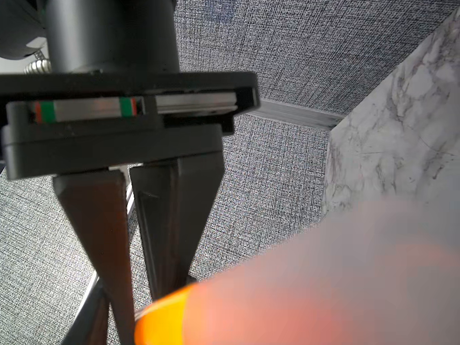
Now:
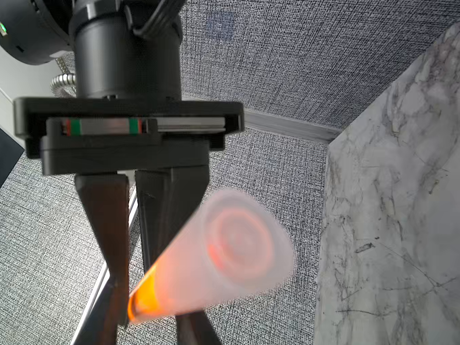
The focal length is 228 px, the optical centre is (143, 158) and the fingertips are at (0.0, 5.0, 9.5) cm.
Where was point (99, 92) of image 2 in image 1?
[77, 68]
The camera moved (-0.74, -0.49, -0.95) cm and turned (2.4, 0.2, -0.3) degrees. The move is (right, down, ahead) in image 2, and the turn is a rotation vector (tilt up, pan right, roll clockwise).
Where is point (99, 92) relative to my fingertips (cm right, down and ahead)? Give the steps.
Match in image 1: (77, 68)
Lens distortion: small
Without the rotation = (77, 68) rotated by (-2.4, -0.2, 0.3) degrees = (78, 78)
Disparity in x = 78 - 99 = -21 px
Pixels from centre = 78 - 143 = -65 px
Depth = (focal length · move right - pixels from centre · move ahead) / disparity = (228 · (-0.74) - (-65) · (-0.95)) / (-21) = (-168.72 - 61.75) / (-21) = -230.47 / (-21) = 11.0 cm
Right of the camera ≈ -2.2 cm
Down from the camera ≈ -3.0 cm
Offset = (right, down, depth) - fingertips = (-2.2, -3.0, 11.0) - (0.0, 5.0, 9.5) = (-2.2, -8.0, 1.5) cm
Between the fingers? no
